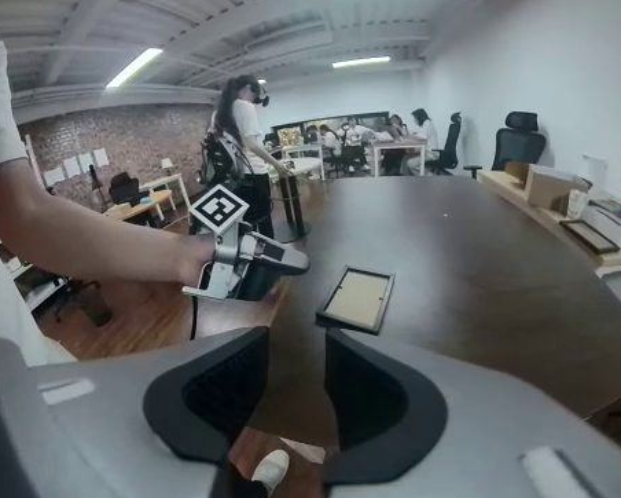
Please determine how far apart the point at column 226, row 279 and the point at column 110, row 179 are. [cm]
373 cm
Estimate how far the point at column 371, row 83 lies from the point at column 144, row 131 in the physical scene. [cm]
478 cm
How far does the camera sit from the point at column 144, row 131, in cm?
271 cm
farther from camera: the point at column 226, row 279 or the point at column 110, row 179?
the point at column 110, row 179
